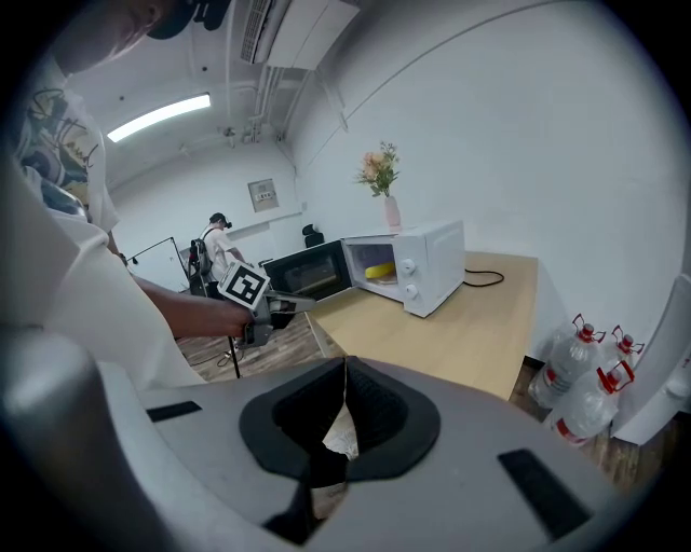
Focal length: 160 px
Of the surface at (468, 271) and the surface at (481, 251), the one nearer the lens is the surface at (468, 271).
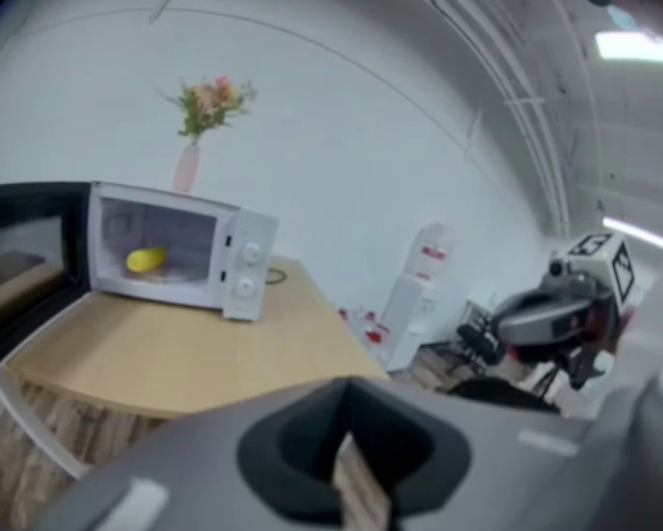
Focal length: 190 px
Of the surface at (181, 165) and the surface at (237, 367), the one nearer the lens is the surface at (237, 367).
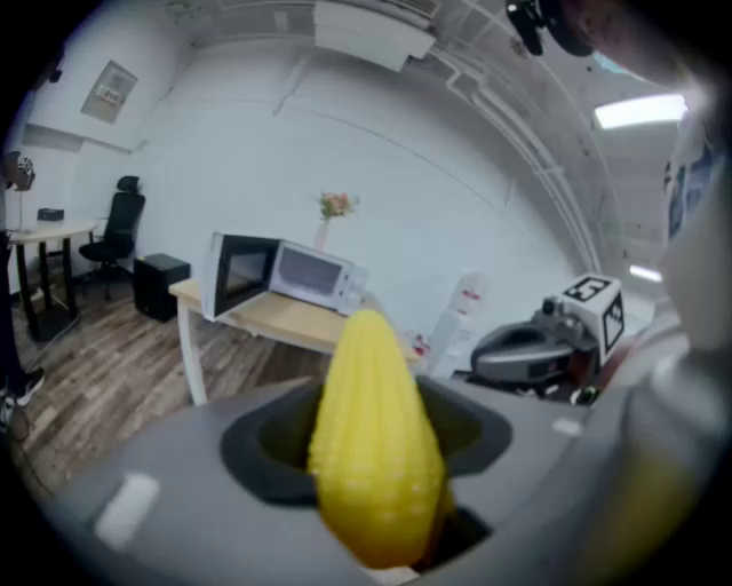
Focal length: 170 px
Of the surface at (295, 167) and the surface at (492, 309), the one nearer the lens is the surface at (295, 167).
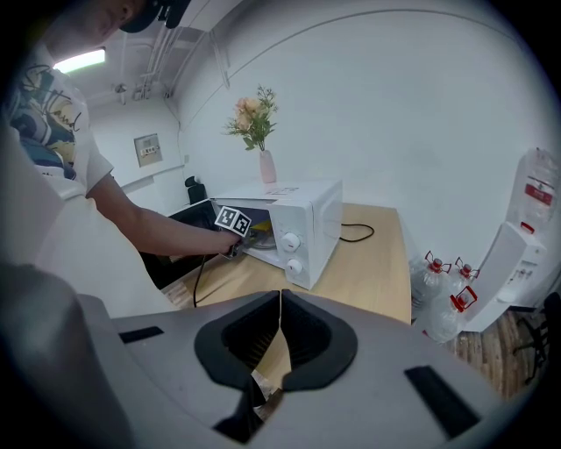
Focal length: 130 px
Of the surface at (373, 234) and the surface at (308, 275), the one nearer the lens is the surface at (308, 275).
